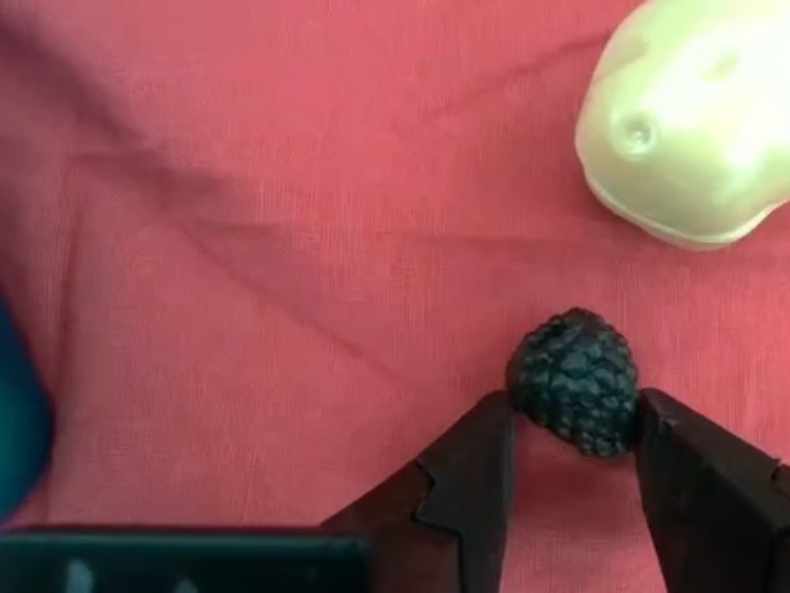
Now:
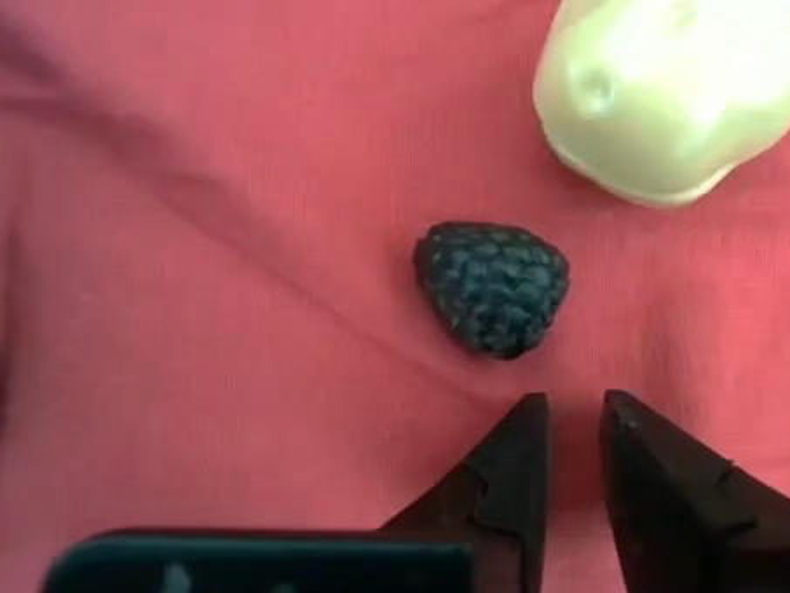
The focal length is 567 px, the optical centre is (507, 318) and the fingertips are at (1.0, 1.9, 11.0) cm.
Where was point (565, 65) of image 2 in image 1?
[607, 113]
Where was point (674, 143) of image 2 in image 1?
[714, 189]
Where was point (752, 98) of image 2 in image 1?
out of view
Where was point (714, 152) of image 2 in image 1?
[754, 196]
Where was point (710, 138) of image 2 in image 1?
[750, 184]
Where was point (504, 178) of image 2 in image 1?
[546, 220]
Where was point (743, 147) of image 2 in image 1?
[784, 190]
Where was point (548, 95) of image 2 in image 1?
[590, 141]
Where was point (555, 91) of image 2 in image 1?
[597, 138]
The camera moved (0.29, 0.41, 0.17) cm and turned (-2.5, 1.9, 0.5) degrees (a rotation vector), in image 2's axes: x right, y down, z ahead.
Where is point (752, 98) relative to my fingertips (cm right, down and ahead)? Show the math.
In image 1: out of view, so can't triangulate
Depth ≈ 9.1 cm
Right of the camera = (x − centre x) × depth / focal length = (752 − 507) × 9.1 / 567 = 3.9 cm
Down from the camera = (y − centre y) × depth / focal length = (98 − 318) × 9.1 / 567 = -3.5 cm
From the fingertips = (right, down, depth) − fingertips = (3.9, -3.5, 9.1) − (1.0, 1.9, 11.0) = (2.9, -5.4, -1.9) cm
Between the fingers? no
